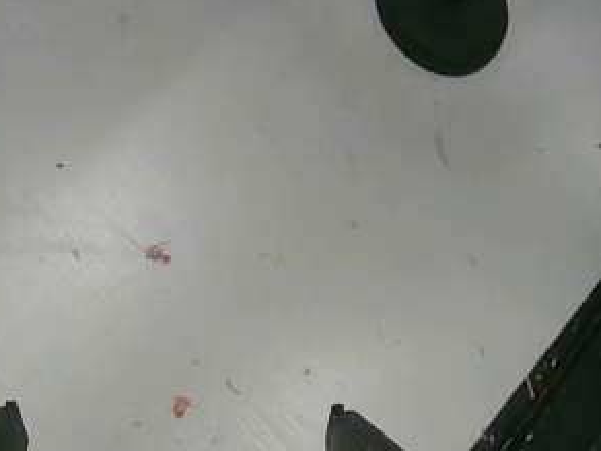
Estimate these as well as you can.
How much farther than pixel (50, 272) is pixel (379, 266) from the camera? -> 100 millimeters
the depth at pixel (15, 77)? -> 478 millimeters
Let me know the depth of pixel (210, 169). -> 517 millimeters
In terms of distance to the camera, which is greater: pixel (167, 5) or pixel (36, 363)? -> pixel (167, 5)
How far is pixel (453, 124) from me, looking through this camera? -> 617 millimeters
